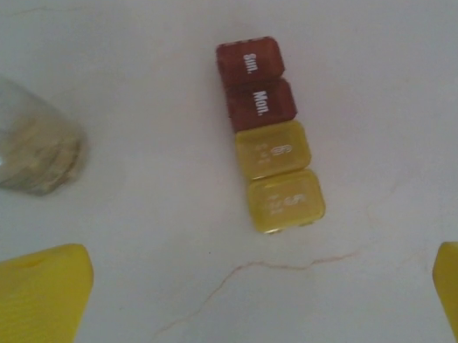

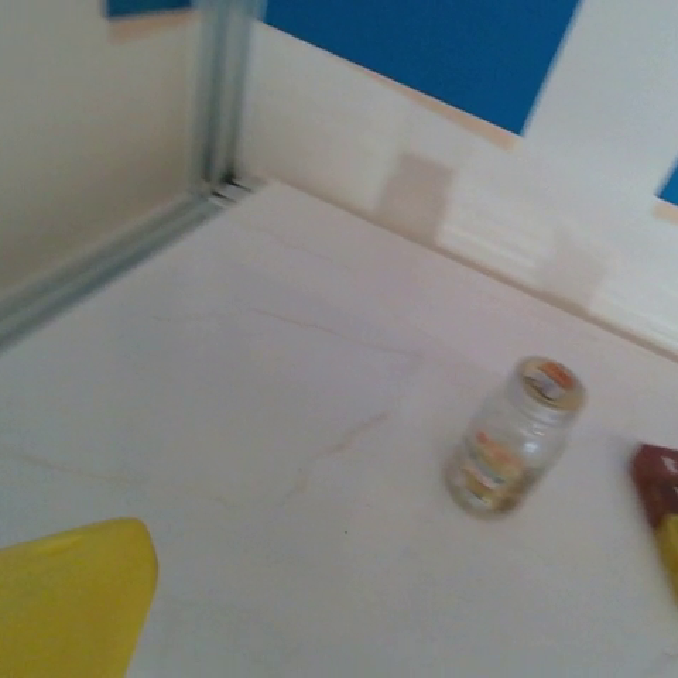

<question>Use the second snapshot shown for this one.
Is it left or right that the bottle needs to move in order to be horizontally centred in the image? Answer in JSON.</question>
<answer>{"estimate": "left"}</answer>
